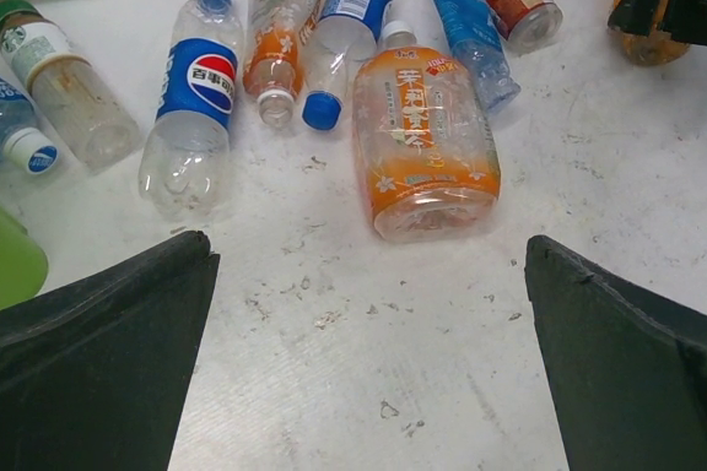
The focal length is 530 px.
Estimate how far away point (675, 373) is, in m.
0.070
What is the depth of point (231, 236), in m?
0.426
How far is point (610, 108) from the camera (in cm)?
51.7
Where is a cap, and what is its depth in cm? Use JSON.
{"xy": [31, 151], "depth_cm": 39.6}
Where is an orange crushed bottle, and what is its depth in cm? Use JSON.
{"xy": [653, 50], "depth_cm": 52.6}
